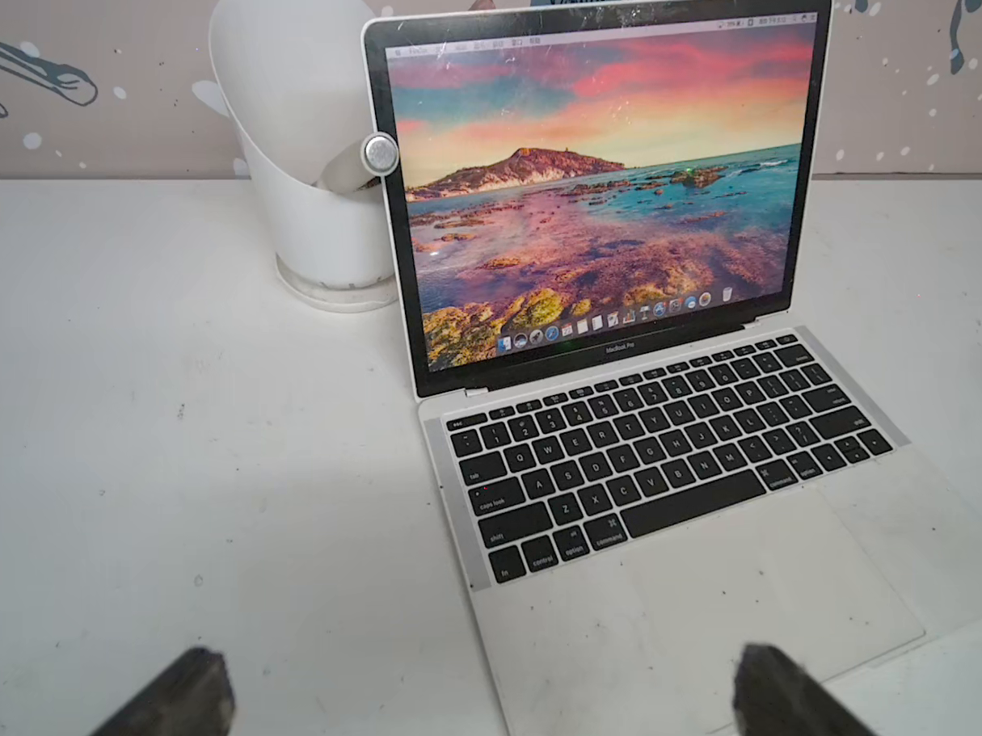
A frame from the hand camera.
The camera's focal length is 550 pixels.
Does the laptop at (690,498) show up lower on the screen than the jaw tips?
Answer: no
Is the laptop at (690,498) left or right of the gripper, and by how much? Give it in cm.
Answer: right: 12.3cm
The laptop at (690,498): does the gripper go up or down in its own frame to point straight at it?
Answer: down
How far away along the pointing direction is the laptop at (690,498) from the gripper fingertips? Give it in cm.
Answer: 19.5cm
